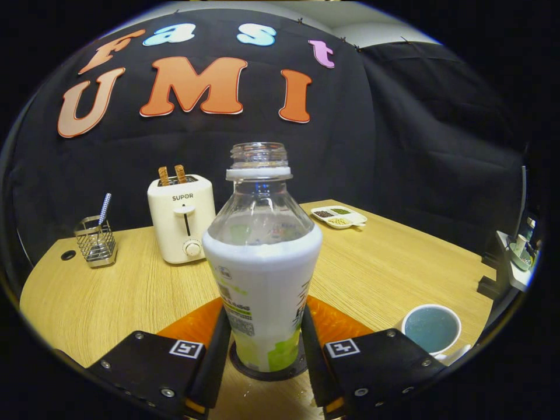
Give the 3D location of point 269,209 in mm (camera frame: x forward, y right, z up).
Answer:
(83, -5, 0)

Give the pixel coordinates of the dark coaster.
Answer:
(268, 371)

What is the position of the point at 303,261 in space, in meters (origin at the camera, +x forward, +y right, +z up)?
(0.077, 0.010, -0.025)

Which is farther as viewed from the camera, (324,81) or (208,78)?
(324,81)

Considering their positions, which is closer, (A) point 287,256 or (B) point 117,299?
(A) point 287,256

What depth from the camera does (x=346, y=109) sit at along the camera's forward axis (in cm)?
83.6

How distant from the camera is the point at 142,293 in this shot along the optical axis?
194 millimetres

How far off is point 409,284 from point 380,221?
0.375m

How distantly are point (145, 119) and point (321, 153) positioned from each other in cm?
71.0

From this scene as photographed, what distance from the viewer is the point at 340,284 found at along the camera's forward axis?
0.274m

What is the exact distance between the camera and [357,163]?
3.206 ft

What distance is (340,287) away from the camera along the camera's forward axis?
0.265 metres

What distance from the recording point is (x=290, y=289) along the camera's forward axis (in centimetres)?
8.1

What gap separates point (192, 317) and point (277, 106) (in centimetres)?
75.1

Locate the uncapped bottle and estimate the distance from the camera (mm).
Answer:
(262,273), 72 mm

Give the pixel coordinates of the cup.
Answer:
[431, 329]

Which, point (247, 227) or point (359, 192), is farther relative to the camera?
point (359, 192)

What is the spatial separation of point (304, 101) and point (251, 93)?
24.5 centimetres

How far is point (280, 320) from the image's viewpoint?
0.290 feet

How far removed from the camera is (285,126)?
670mm
